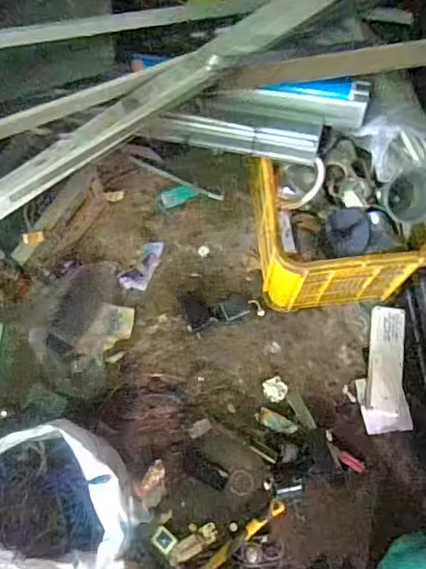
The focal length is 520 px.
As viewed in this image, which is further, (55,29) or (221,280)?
(221,280)

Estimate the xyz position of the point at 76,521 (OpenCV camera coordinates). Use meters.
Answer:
(-0.238, 0.411, 0.881)

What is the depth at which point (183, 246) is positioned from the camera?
4.622 ft

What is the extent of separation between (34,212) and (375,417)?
907 millimetres

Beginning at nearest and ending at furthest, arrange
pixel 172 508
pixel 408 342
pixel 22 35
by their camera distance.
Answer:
pixel 22 35 < pixel 172 508 < pixel 408 342

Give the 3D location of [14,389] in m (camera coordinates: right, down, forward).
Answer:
(-0.499, 0.263, 1.289)

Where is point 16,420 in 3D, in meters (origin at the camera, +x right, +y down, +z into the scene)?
(-0.450, 0.312, 1.173)

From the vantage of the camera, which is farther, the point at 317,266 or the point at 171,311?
the point at 171,311

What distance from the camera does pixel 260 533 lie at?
3.809ft

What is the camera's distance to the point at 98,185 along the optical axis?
1.262 metres

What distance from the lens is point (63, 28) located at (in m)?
1.090

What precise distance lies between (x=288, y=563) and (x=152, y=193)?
98.1cm

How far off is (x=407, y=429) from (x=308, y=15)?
3.018 feet

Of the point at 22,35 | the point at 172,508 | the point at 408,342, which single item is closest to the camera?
the point at 22,35

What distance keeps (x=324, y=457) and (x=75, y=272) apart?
0.755 m

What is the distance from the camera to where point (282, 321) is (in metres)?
1.322

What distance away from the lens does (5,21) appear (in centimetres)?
107.5

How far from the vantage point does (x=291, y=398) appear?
1.268 m

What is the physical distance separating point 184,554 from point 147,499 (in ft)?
0.479

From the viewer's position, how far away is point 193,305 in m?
1.346

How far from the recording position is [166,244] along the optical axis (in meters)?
1.404

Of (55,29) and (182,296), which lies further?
(182,296)

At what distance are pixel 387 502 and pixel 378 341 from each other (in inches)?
14.83
